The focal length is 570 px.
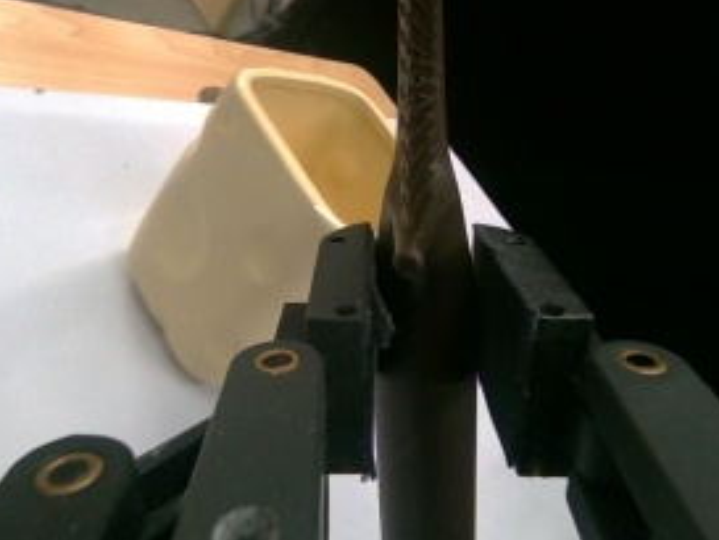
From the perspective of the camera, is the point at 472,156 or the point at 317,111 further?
the point at 472,156

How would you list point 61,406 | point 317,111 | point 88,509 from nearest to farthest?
point 88,509
point 61,406
point 317,111

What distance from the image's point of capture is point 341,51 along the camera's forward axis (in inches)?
57.77

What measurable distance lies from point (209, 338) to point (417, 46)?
16.1 cm

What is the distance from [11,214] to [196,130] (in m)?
0.135

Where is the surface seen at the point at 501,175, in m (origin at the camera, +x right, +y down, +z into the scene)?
(0.315, -0.210, 1.261)

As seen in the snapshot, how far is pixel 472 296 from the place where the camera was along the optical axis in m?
0.098

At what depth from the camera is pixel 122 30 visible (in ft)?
1.322

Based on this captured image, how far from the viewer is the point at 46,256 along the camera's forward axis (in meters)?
0.239

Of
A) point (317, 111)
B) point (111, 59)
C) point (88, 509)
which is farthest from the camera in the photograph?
point (111, 59)

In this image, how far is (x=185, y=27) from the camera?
1796 mm

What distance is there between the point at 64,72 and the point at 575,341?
0.358 metres

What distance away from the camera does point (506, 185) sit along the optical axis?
1.256 meters

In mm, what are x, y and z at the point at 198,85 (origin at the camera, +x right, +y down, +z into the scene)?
(-118, -136, 420)

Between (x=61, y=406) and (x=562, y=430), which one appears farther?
(x=61, y=406)

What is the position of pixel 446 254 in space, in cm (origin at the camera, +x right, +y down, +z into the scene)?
(1.5, -0.3, 9.5)

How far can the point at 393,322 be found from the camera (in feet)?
0.314

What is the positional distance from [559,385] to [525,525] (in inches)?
11.14

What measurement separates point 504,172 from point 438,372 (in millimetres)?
1221

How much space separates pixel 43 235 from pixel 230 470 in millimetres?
228

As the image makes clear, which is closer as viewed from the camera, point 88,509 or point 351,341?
point 88,509

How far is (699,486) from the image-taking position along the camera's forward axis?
0.176ft

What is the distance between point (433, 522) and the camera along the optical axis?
9.9cm
